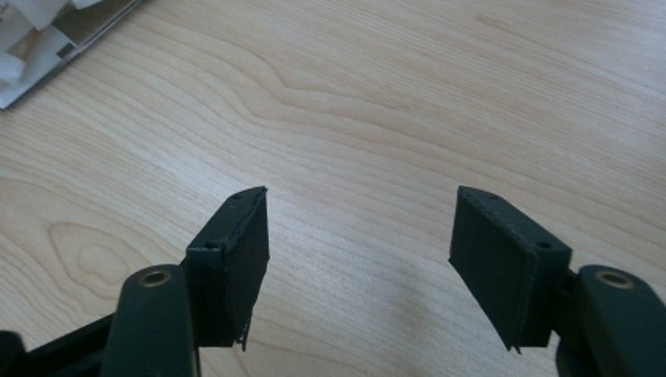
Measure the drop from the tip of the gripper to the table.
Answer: around 3.7 cm
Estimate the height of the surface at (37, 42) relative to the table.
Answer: around 1.8 cm
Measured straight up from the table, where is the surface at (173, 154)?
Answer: around 0.0 cm
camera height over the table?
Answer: around 14.1 cm
